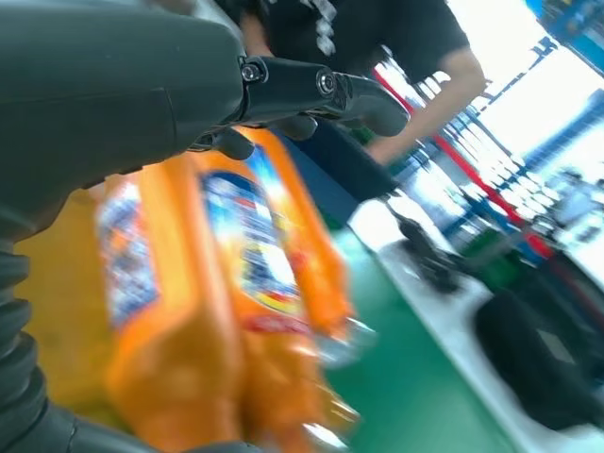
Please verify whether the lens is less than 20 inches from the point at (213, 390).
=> yes
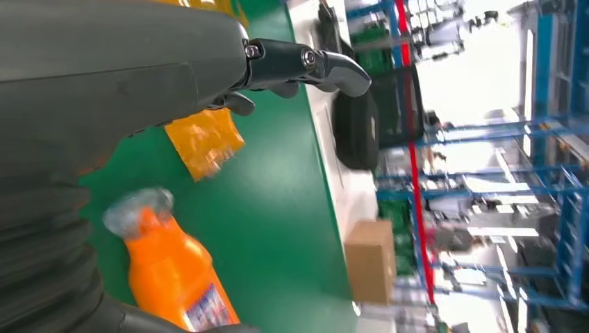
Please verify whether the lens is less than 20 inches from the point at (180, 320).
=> yes
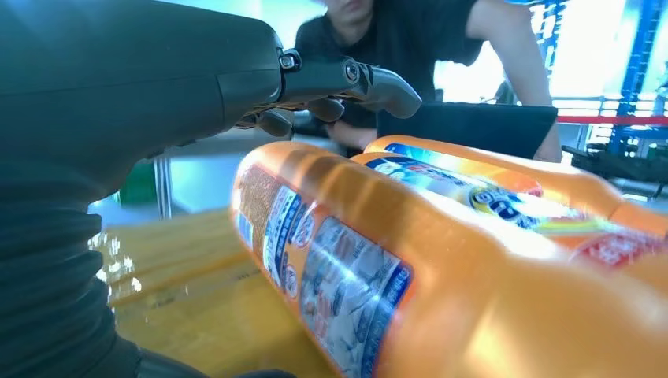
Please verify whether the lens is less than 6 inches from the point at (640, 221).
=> no
